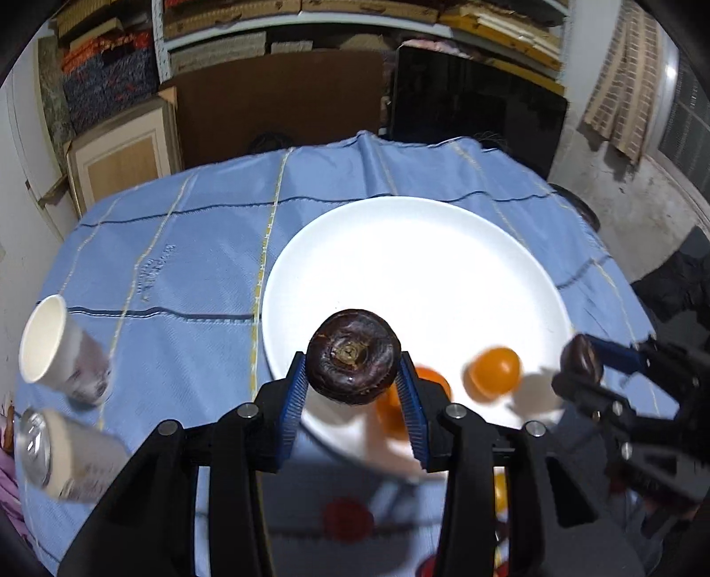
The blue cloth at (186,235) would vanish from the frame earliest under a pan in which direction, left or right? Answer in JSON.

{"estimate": "right"}

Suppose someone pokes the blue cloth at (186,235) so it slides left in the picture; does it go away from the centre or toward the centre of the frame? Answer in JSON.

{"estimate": "away from the centre"}

